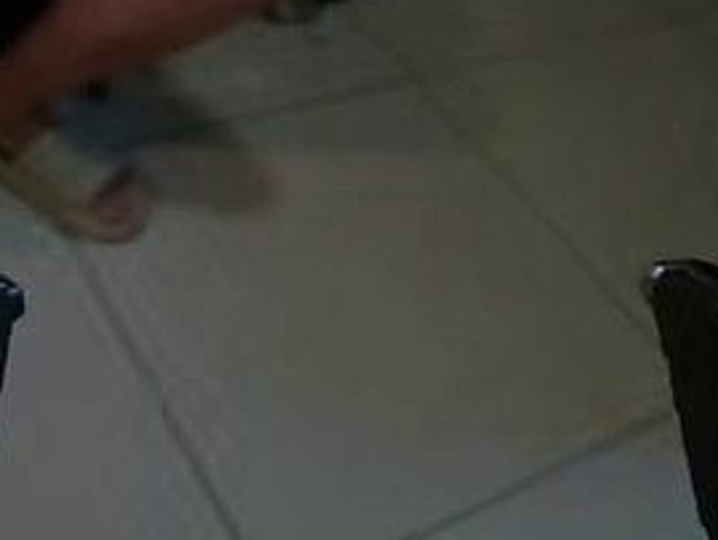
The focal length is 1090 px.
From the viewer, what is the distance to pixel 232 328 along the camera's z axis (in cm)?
112.2

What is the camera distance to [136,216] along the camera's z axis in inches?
45.86

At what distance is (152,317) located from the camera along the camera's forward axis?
110.2 centimetres

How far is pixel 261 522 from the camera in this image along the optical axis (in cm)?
98.8

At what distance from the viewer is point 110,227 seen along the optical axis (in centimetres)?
113.8

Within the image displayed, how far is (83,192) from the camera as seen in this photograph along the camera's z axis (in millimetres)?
1126

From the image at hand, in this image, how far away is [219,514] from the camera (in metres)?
0.980

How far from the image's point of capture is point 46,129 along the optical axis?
1.137 metres
